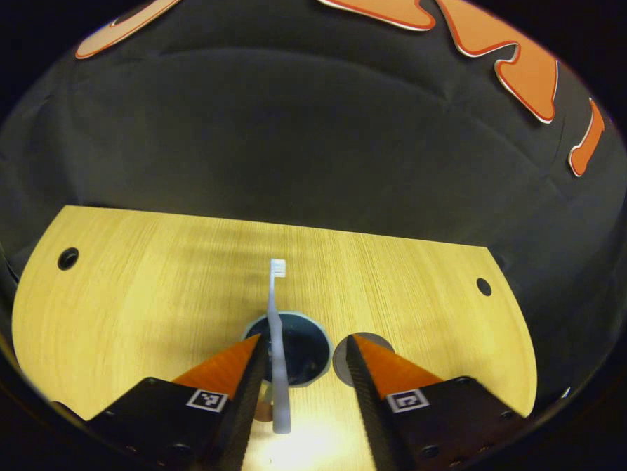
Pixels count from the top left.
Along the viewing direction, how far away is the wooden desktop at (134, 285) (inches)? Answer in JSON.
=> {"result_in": 10.5}
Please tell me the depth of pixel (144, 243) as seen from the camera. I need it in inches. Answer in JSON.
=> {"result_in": 12.8}
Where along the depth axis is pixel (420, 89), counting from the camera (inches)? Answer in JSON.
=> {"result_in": 7.8}
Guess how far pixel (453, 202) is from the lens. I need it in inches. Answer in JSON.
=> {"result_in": 14.5}
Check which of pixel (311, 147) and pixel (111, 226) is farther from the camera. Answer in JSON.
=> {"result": "pixel (111, 226)"}
